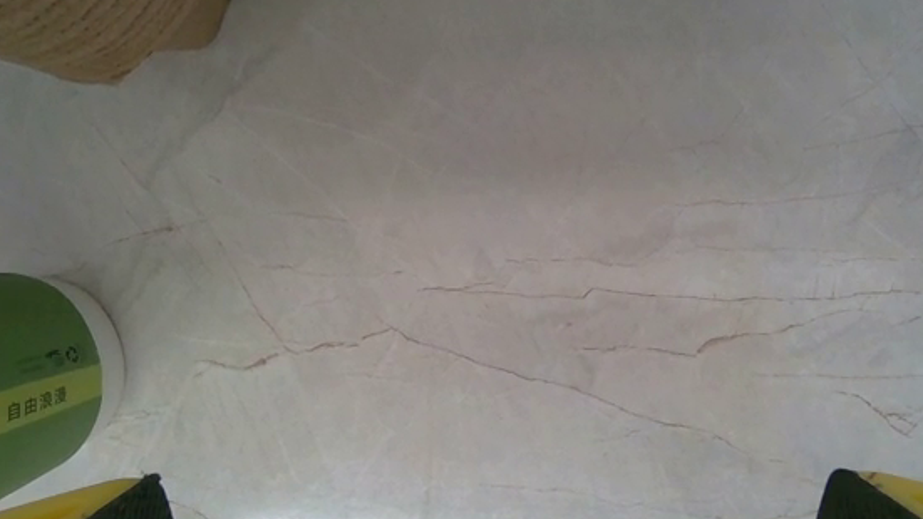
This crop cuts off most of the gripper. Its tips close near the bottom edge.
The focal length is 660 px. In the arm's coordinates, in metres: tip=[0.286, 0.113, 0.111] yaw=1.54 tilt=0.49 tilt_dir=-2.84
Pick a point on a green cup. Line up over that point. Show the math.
Green cup: pixel (39, 350)
Going straight down, the gripper lands at: (552, 380)
Offset right in the image ≈ -0.142 m
Offset up in the image ≈ 0.012 m
Image right, in the arm's axes = (cos(yaw), sin(yaw)) = (cos(1.54), sin(1.54)) = (0.031, 1.000)
Image up, in the arm's axes = (-sin(yaw), cos(yaw)) = (-1.000, 0.031)
Move = offset right × image right + offset up × image up = -0.142 × (0.031, 1.000) + 0.012 × (-1.000, 0.031) = (-0.016, -0.142) m
New position = tip + move = (0.286, 0.113) + (-0.016, -0.142) = (0.270, -0.029) m
Distance to move = √((-0.016)² + (-0.142)²) = 0.143 m
Lined up already (within 0.02 m)? 0.143 ≥ 0.02, so no
